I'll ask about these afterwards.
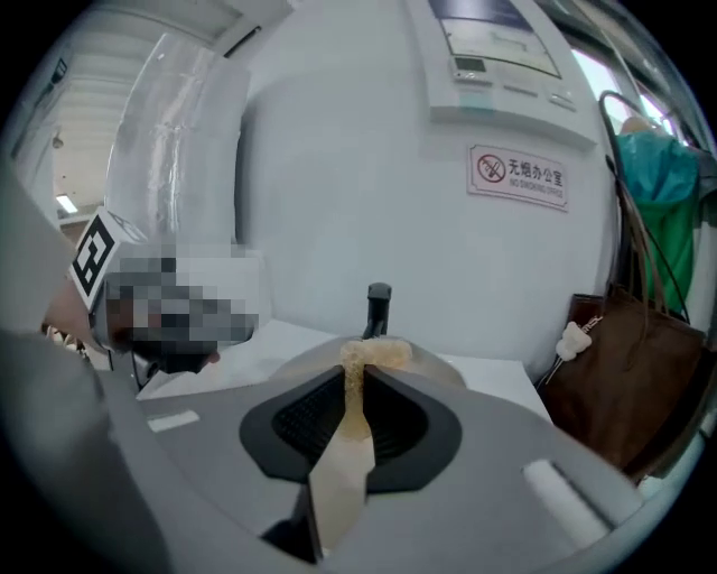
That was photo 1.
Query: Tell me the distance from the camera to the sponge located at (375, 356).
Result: Around 11.0cm
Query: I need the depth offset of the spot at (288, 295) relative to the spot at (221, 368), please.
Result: Around 20.3cm
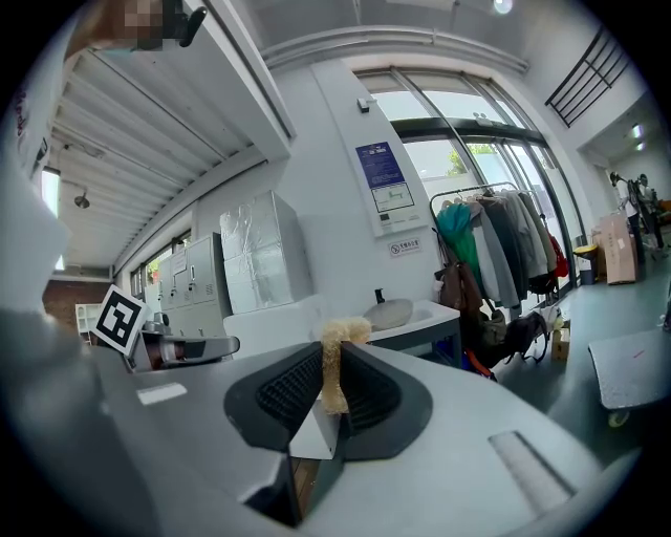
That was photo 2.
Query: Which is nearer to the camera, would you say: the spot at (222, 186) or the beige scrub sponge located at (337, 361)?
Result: The beige scrub sponge located at (337, 361)
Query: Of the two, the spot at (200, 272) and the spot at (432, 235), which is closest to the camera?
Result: The spot at (200, 272)
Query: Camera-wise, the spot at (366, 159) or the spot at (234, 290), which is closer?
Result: The spot at (234, 290)
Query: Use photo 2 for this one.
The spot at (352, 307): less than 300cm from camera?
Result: Yes
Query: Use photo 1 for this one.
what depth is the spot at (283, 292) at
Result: Around 50.6cm
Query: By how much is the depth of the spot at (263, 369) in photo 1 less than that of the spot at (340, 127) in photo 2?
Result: 98.5cm
